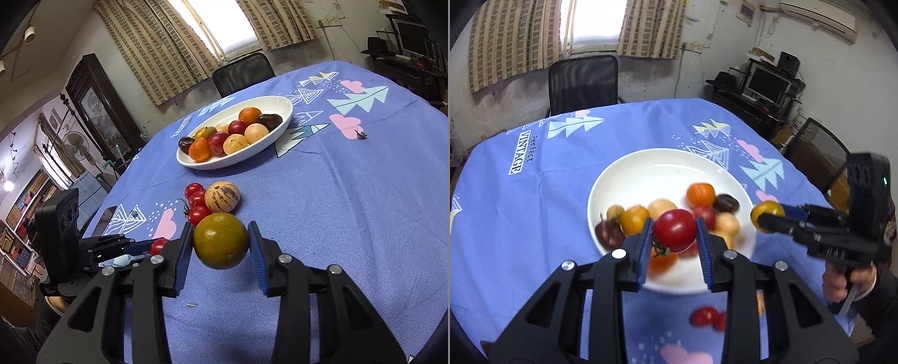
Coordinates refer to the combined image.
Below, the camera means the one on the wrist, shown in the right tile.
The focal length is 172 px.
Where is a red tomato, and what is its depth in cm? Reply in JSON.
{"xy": [674, 230], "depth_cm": 10.3}
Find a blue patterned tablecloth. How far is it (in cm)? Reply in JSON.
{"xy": [534, 196], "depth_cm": 22.3}
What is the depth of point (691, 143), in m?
0.417
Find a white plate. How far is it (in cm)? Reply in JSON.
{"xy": [629, 179], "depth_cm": 28.4}
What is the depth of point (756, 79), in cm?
141.2
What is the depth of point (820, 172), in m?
0.987
